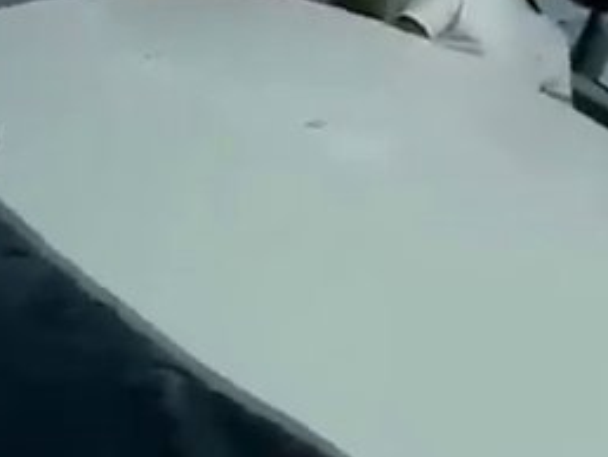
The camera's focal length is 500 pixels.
In this photo, of the surface at 123,392 and the surface at 503,60, the more distant one is the surface at 503,60.
The surface at 83,422 has a depth from the camera of 124 mm.
Of the surface at 390,255 and the surface at 599,55, the more remote from the camera is the surface at 599,55.
Looking through the camera, the surface at 286,140 is about 334 mm away.
The surface at 300,81 appears at a camera distance of 453 mm.
